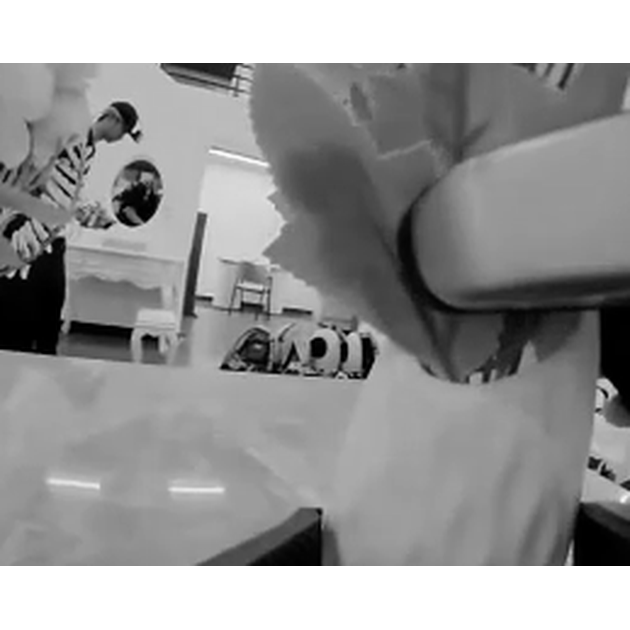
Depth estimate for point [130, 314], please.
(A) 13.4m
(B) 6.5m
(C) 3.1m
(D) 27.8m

C

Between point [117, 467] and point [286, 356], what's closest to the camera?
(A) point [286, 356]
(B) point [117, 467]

B

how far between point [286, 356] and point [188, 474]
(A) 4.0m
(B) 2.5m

B

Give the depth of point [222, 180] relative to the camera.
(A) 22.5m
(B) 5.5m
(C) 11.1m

B

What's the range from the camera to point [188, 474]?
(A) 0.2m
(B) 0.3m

B

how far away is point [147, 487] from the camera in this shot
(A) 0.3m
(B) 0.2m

A

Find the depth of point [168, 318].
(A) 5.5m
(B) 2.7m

B

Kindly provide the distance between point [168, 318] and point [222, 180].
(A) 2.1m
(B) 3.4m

B

